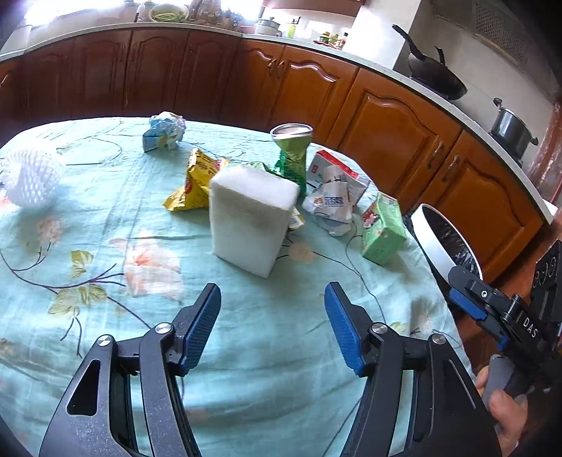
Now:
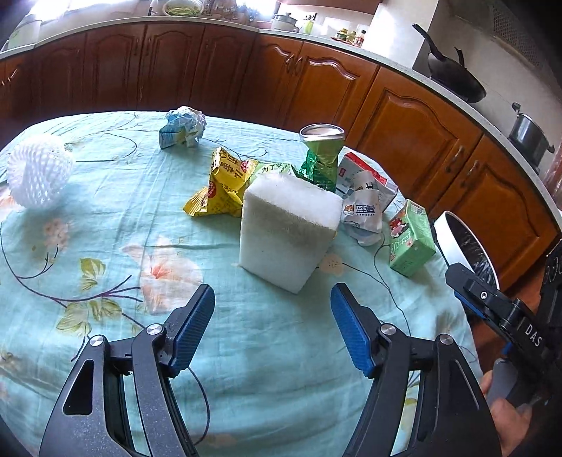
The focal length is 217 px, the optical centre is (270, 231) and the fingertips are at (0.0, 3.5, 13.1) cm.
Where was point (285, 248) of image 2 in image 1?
[247, 231]
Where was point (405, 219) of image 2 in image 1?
[377, 210]
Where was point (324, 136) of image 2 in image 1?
[292, 134]
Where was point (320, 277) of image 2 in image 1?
[289, 264]
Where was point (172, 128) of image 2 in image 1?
[155, 132]
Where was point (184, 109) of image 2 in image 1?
[165, 115]
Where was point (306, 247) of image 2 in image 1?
[265, 229]
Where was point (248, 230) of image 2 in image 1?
[215, 216]
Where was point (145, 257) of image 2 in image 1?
[128, 247]
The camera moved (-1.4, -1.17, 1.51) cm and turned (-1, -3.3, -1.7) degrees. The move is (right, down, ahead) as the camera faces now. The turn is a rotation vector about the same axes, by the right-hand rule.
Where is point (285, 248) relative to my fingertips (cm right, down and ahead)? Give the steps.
Match in image 1: (247, 231)
Lens distortion: small
With the camera's turn undone = (247, 231) rotated by (1, 3.3, 1.7) degrees = (260, 227)
Shift in x = 260 - 285 = -25 px
Pixels from centre = 260 - 270 = -10 px
Depth = (focal length * move right - pixels from centre * move ahead) / shift = (217 * (-1.4) - (-10) * 1.51) / (-25) = (-303.8 - (-15.1)) / (-25) = -288.7 / (-25) = 11.5 cm
Right of the camera = (x - centre x) * depth / focal length = (285 - 270) * 11.5 / 217 = 0.8 cm
Down from the camera = (y - centre y) * depth / focal length = (248 - 231) * 11.5 / 217 = 0.9 cm
Offset = (right, down, depth) - fingertips = (0.8, 0.9, 11.5) - (0.0, 3.5, 13.1) = (0.8, -2.6, -1.6) cm
Would the fingertips close on that exact spot? no
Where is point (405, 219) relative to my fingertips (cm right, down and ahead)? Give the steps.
Match in image 1: (377, 210)
Lens distortion: too large to triangulate
Estimated depth: about 21.6 cm
Right of the camera: about 15.7 cm
Down from the camera: about -1.3 cm
Offset = (right, down, depth) - fingertips = (15.7, -1.3, 21.6) - (0.0, 3.5, 13.1) = (15.7, -4.8, 8.5) cm
Would the fingertips close on that exact spot? no
